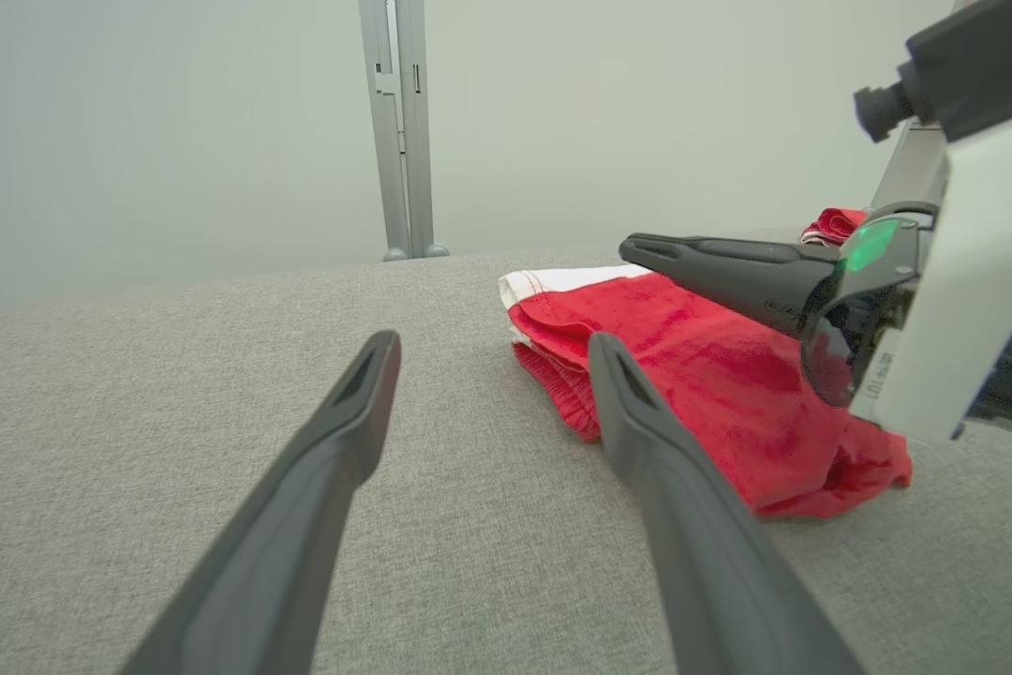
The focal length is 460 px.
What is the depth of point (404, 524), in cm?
19.1
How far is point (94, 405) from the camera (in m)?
0.25
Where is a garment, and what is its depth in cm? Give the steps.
Position in the image: (724, 374)
Opposite edges: (507, 310), (911, 477)
Apparent span = sqrt((911 - 507)^2 + (477 - 310)^2) = 437 px
Actual span ≈ 20.7 cm
Depth = focal length * actual span / apparent span = 460 * 20.7 / 437 = 21.8 cm
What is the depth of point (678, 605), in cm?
6.4
